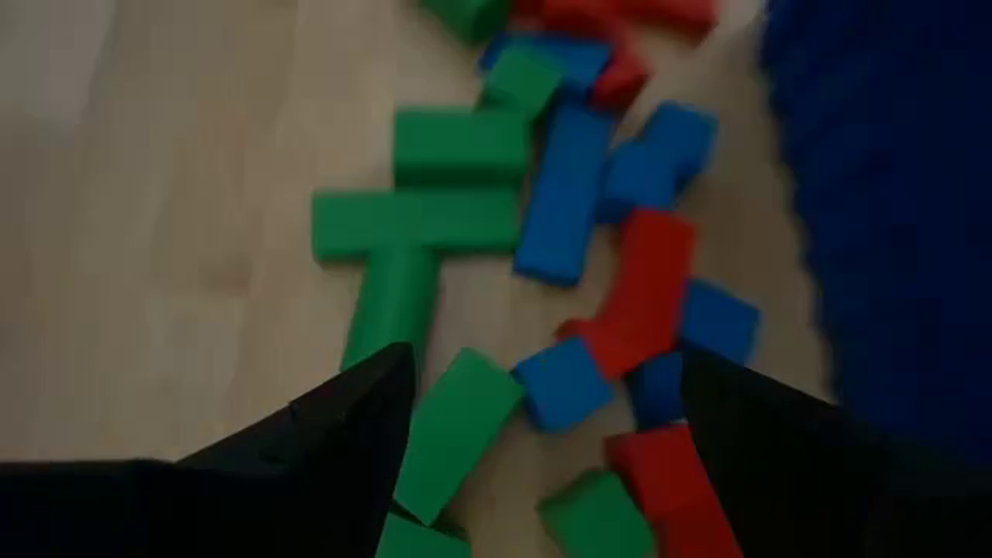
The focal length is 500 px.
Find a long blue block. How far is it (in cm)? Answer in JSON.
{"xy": [721, 318], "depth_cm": 22.6}
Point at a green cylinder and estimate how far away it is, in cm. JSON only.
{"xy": [394, 310], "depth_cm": 20.2}
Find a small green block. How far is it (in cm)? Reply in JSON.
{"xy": [467, 408], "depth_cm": 19.1}
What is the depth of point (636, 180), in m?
0.23
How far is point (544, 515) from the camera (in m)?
0.20
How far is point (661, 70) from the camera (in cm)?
28.9
